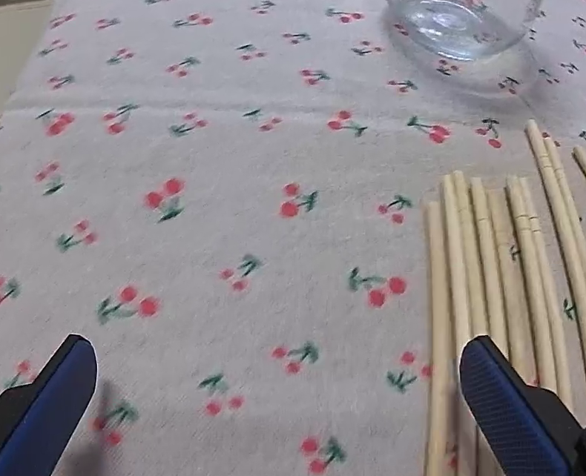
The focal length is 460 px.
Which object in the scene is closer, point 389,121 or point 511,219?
point 511,219

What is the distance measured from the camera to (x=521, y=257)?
0.506 ft

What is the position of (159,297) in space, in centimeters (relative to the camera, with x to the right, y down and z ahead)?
(-4.2, 1.9, 13.9)

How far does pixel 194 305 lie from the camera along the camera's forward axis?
139 millimetres

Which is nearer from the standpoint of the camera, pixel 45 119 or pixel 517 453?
pixel 517 453

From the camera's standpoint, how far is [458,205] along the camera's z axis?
164mm

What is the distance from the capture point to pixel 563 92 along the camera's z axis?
20.3 centimetres

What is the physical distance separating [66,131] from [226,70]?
7.6 centimetres

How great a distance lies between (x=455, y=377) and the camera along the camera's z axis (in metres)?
0.131

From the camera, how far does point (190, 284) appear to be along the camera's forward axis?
143 millimetres

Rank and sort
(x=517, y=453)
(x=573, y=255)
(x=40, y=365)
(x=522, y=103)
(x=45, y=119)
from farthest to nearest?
(x=522, y=103) → (x=45, y=119) → (x=573, y=255) → (x=40, y=365) → (x=517, y=453)

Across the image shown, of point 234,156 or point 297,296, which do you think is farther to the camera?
point 234,156

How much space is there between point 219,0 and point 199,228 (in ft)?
0.474

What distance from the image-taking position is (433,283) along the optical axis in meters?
0.147

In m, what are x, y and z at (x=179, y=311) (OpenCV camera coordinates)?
(-0.035, 0.023, 0.138)

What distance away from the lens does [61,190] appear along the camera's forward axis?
15.7 centimetres

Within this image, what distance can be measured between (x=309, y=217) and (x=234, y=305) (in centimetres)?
4.1

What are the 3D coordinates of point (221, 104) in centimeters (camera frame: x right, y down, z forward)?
(-3.0, -5.5, 18.3)

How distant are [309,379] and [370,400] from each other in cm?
1.9

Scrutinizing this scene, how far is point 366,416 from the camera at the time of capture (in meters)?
0.124

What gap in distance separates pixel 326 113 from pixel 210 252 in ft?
0.253

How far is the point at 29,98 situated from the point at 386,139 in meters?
0.162

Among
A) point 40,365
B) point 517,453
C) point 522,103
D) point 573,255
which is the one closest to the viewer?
point 517,453
